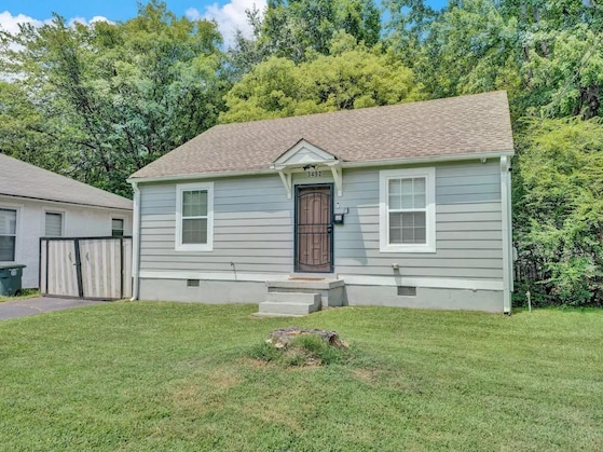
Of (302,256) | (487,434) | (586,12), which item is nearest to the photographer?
(487,434)

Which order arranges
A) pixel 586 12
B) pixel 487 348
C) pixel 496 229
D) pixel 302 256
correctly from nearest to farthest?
pixel 487 348, pixel 496 229, pixel 302 256, pixel 586 12

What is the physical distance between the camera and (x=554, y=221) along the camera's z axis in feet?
27.7

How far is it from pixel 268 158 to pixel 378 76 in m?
9.60

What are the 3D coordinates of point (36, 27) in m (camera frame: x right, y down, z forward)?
(-12.13, -9.07, 20.29)

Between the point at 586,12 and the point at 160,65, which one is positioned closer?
the point at 586,12

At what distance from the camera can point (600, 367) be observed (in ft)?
14.5

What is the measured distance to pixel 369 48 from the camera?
23.2 metres

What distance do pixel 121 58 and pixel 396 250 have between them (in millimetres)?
16946

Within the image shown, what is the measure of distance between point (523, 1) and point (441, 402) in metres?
16.3

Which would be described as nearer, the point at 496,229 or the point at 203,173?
the point at 496,229

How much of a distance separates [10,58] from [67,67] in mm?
3723

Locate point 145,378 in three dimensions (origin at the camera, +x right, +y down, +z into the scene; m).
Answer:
(-1.42, 1.38, 4.04)

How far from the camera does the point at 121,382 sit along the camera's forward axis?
3943mm

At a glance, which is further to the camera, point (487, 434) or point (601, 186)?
point (601, 186)

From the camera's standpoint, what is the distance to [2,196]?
454 inches

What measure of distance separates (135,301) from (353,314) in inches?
208

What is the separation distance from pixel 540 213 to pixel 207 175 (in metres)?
6.91

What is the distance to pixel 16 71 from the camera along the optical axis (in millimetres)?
20484

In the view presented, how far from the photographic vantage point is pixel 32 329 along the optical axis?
6516mm

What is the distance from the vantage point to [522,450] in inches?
105

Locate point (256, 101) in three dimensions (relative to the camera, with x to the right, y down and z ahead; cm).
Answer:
(-184, -502, 1794)

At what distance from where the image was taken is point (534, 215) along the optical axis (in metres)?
8.81
